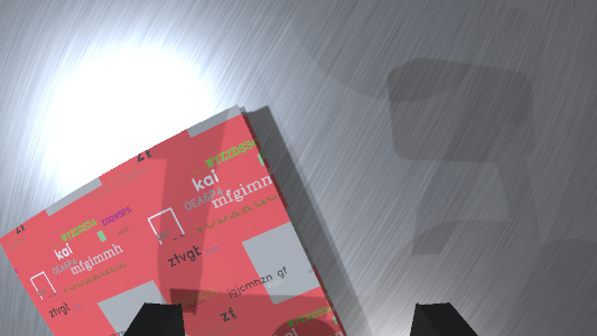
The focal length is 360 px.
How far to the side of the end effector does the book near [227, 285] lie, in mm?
30 mm to the left

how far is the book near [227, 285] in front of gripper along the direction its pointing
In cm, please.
approx. 1.4 cm

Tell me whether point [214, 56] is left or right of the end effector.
left

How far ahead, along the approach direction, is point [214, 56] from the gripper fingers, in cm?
approx. 3.8 cm

